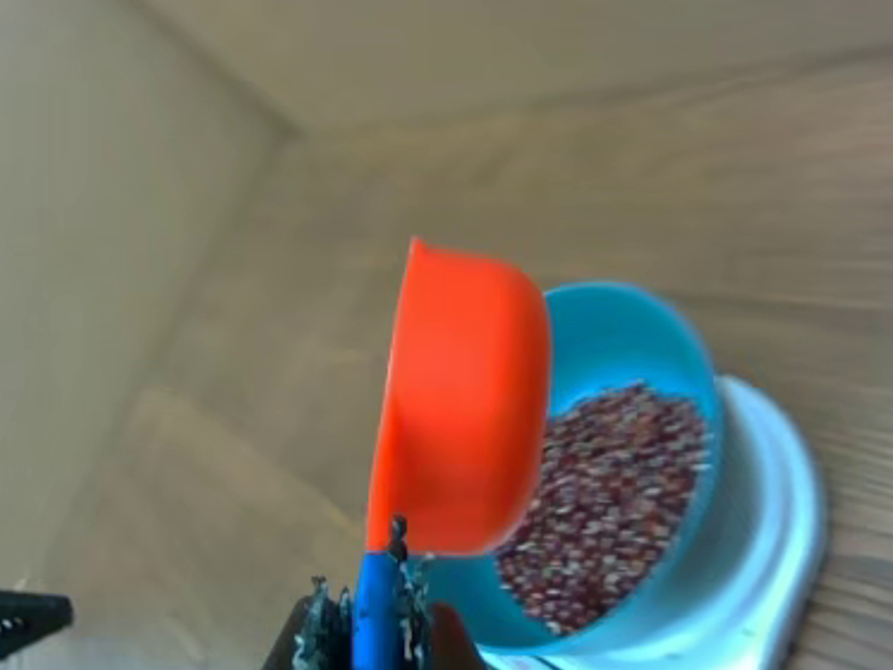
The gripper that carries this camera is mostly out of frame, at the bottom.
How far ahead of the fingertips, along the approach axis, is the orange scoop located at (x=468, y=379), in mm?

Close to 55 mm.

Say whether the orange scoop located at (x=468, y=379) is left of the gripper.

No

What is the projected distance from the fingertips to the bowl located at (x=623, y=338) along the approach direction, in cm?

That'd be 26.7 cm.

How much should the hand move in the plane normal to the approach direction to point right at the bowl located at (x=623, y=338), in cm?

It's 10.4 cm to the right and 7.4 cm down in the gripper's frame.

